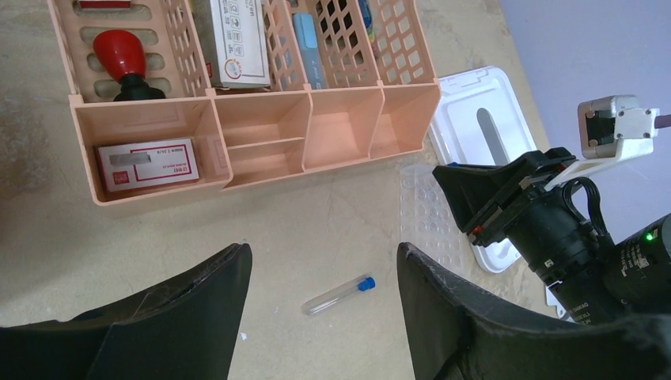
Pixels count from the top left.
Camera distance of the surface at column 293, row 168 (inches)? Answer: Its depth is about 13 in.
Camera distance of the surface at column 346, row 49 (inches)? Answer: Its depth is about 14 in.
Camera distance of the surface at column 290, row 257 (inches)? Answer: Its depth is about 14 in.
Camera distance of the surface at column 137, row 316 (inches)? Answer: Its depth is about 3 in.
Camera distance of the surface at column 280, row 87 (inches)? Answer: Its depth is about 13 in.
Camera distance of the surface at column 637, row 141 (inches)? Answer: Its depth is about 9 in.
